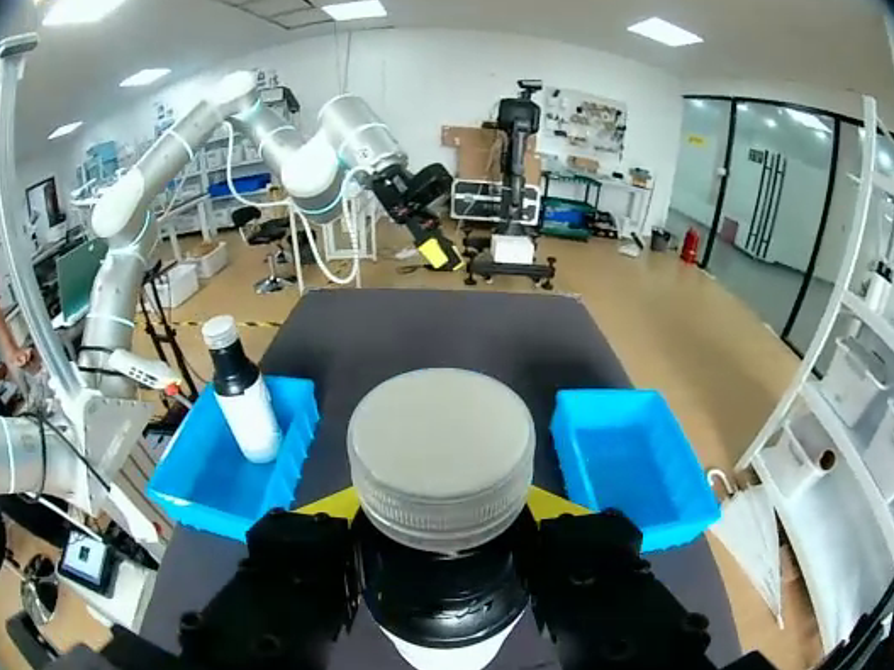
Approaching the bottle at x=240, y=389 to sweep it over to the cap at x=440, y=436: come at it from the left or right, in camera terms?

left

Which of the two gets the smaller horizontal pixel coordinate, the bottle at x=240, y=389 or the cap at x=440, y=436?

the bottle

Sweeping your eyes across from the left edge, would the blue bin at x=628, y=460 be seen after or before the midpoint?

after

